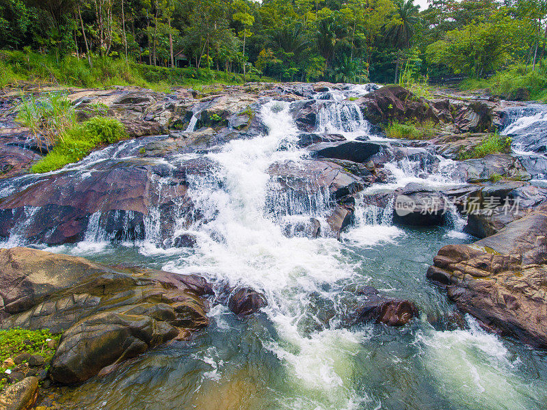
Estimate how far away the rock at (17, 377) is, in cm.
288.5
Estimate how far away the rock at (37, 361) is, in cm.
311.7
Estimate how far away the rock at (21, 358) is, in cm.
310.4
